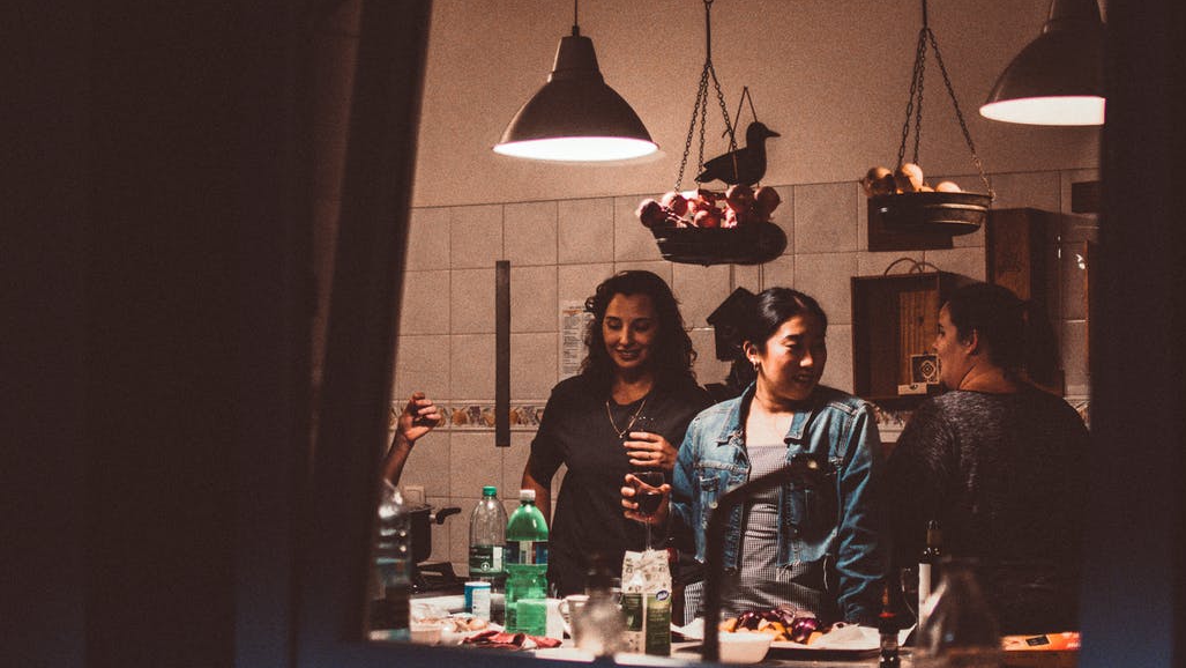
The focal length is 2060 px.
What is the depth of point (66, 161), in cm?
329.3
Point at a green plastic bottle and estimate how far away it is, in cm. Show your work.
Position in the image: (527, 569)
Opposite edges: (527, 489), (527, 632)
Apparent size = 632 - 489 = 143 px
Actual size ≈ 32.8 cm
Depth = focal length × actual size / apparent size = 2060 × 32.8 / 143 = 472.5 cm
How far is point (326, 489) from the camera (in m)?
3.27
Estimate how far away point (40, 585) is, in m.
3.29
